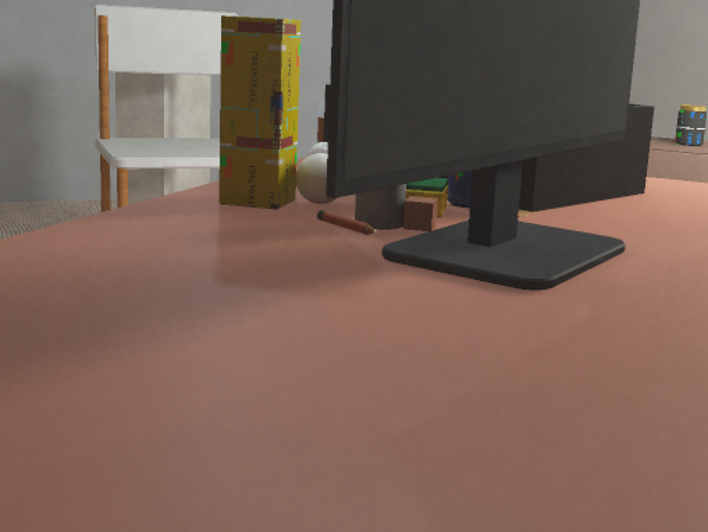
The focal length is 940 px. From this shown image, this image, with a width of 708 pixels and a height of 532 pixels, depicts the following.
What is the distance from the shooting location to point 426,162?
2.394ft

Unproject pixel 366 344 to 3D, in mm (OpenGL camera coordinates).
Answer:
(9, -52, -625)

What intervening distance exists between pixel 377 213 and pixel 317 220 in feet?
0.235

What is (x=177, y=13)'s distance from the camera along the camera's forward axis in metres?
2.831

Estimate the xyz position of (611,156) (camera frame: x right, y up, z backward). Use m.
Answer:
(0.334, 0.142, -1.199)

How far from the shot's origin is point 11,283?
0.730 meters

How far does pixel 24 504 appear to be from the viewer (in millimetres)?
410

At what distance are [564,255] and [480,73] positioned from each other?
0.630ft

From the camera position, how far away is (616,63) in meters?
1.032

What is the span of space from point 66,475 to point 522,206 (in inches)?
30.43

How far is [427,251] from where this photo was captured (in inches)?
33.35

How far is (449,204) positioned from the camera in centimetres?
113.2

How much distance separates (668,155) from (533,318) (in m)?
2.187

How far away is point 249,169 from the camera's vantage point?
3.441ft

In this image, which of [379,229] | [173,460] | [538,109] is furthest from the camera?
[379,229]

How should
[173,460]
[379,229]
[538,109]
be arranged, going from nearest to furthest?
[173,460] < [538,109] < [379,229]

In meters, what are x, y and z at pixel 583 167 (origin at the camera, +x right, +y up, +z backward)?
(0.288, 0.123, -1.160)

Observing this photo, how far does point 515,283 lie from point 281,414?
12.65 inches

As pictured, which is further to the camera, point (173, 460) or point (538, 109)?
point (538, 109)

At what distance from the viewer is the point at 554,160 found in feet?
3.652

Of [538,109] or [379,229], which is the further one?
[379,229]

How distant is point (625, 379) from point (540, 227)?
0.408 metres
